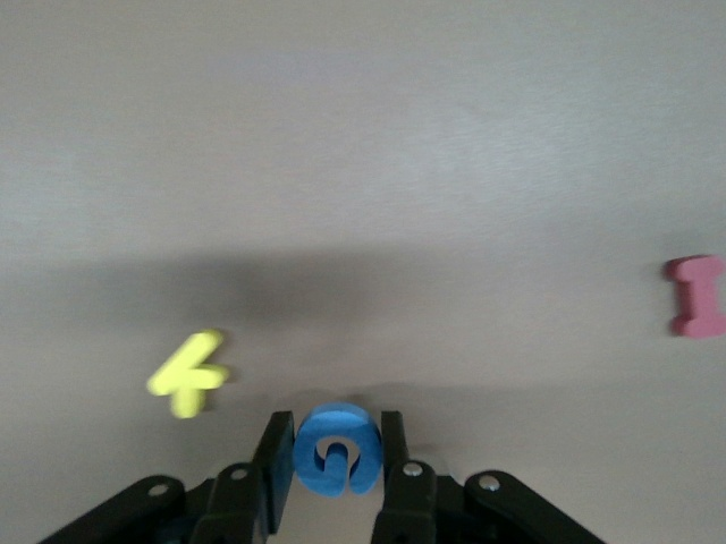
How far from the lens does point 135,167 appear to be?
17.3 cm

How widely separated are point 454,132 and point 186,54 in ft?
0.352

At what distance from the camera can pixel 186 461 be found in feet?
0.615

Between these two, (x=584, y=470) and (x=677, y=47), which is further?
(x=584, y=470)

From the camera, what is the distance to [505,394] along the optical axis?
181 mm

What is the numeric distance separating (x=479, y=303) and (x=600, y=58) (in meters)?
0.104

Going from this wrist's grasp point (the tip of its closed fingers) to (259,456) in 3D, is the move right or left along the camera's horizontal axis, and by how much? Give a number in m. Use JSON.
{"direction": "left", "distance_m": 0.020}

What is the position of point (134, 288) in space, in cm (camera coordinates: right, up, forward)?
(-9.5, -0.6, 17.9)

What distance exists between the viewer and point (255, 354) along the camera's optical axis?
0.181m

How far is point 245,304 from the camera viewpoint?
0.179m

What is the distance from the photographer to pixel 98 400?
0.185 metres

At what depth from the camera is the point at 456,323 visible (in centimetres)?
17.8

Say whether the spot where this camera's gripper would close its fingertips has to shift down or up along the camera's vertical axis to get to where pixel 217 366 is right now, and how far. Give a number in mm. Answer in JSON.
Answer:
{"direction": "up", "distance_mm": 21}

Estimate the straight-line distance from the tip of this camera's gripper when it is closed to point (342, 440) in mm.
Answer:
20

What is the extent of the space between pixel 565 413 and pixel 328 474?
0.333 ft

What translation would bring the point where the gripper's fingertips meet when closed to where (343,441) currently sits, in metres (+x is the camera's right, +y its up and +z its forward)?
(0.002, -0.010, 0.017)

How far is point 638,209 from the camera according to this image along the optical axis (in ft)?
0.562

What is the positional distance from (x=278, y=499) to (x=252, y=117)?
0.445 feet

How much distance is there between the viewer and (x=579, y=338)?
0.583 feet

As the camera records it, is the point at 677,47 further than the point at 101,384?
No

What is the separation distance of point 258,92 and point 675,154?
0.536ft

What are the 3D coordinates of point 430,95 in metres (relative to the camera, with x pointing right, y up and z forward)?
(0.025, 0.068, 0.168)

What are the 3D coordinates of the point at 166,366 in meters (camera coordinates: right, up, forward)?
(-0.080, -0.037, 0.175)

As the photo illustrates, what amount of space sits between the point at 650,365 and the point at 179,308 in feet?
0.638
